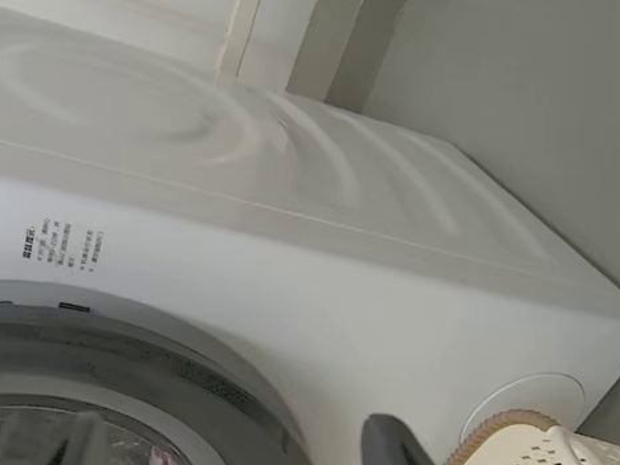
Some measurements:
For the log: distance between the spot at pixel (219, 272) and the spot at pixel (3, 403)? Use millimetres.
Best guess: 172 millimetres.
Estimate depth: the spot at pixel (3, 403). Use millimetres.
The camera is 402 millimetres from the spot at pixel (3, 403).
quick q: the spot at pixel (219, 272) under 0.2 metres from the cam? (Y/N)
N
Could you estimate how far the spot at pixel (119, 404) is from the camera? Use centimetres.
40.9 centimetres.
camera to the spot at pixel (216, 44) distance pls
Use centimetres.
That's 126.0 centimetres.
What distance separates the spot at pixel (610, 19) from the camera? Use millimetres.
Approximately 715 millimetres.
